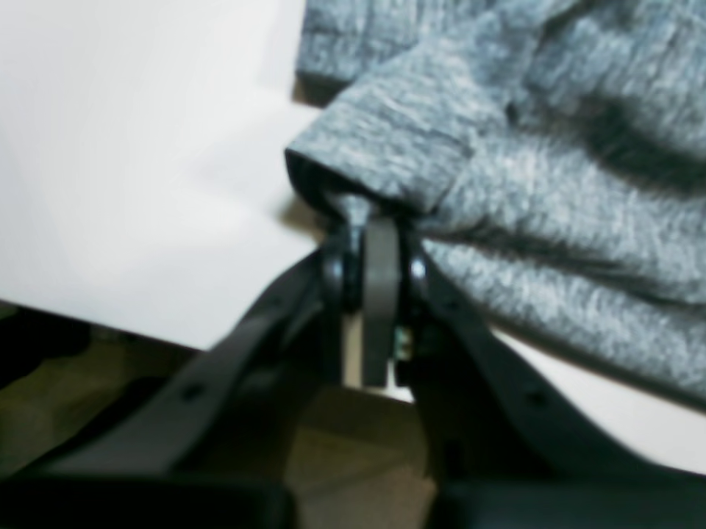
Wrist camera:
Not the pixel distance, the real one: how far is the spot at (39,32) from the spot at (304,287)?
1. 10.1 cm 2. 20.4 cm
1. 10.1 cm
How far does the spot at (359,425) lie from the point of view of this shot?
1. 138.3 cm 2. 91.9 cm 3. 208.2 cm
2. 91.9 cm
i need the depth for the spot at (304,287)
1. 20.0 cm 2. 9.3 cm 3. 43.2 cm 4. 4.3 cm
2. 9.3 cm
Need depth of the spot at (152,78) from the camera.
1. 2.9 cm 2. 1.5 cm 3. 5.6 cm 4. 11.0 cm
4. 11.0 cm
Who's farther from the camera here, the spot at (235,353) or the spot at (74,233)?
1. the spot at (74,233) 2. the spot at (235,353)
1. the spot at (74,233)
